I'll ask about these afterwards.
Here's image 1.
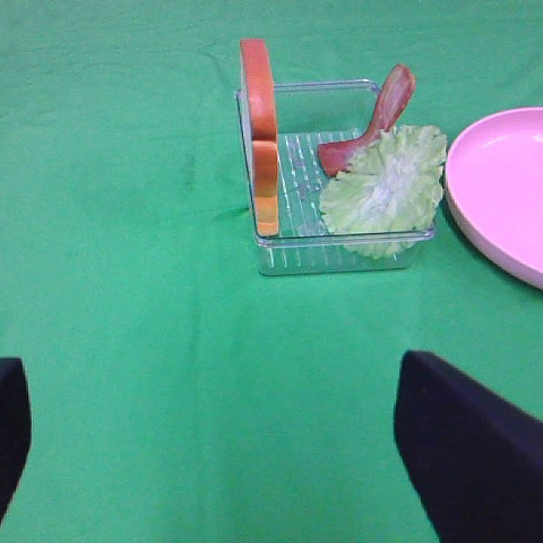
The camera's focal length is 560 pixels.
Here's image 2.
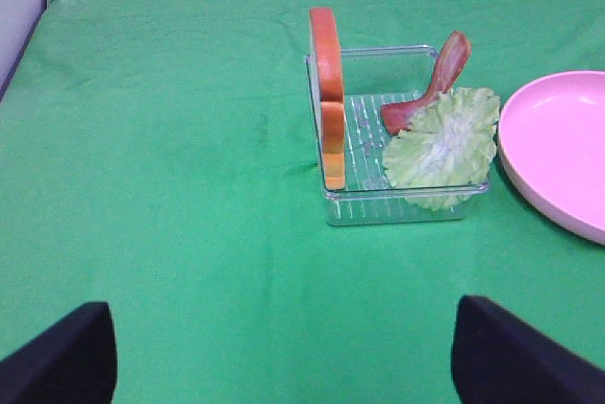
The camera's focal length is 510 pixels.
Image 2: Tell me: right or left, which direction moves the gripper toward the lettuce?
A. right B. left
A.
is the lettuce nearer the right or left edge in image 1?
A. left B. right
B.
